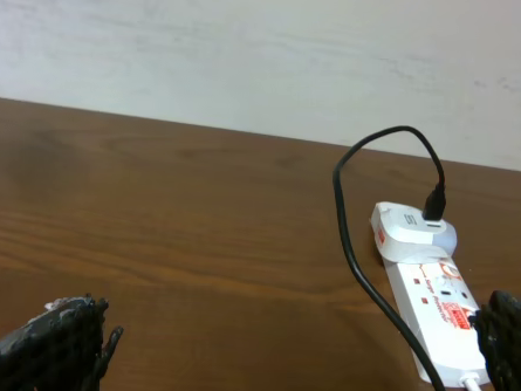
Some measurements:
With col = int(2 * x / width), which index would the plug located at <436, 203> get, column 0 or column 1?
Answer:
column 1
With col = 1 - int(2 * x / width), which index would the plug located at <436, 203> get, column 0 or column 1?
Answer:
column 0
